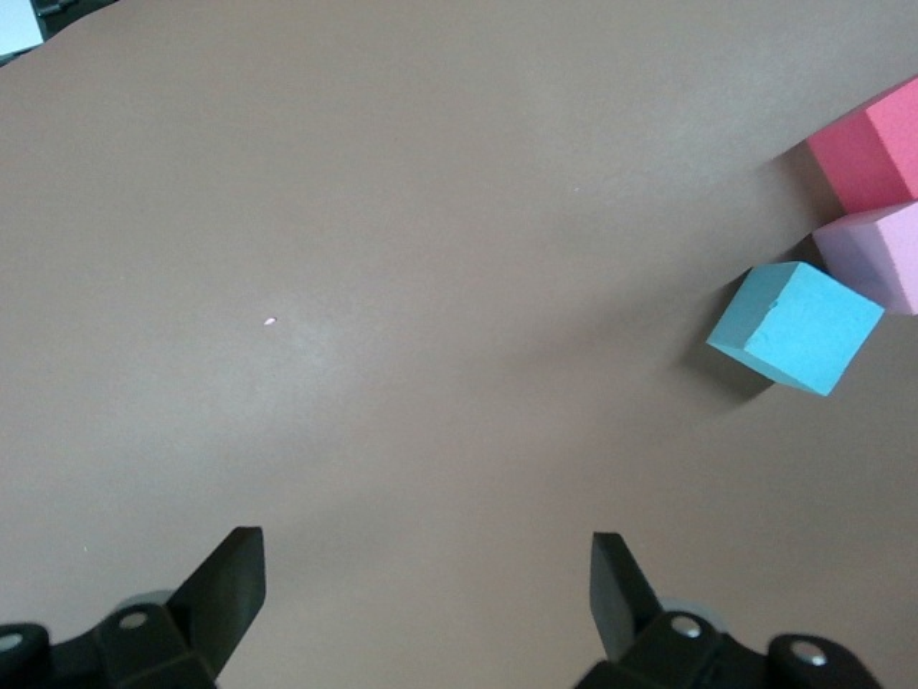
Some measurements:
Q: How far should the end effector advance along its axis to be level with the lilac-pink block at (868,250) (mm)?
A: 180 mm.
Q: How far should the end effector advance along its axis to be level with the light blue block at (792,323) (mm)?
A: 171 mm.
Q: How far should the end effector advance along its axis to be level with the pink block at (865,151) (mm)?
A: 182 mm.
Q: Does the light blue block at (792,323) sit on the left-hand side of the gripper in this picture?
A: No.
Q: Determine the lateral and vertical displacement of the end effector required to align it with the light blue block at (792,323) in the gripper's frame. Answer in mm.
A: Right: 206 mm, up: 64 mm.
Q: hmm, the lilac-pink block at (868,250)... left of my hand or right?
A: Right.
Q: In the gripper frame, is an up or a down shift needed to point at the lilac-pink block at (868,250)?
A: Up.
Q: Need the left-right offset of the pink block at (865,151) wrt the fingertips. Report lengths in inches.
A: Right: 9.9 in.
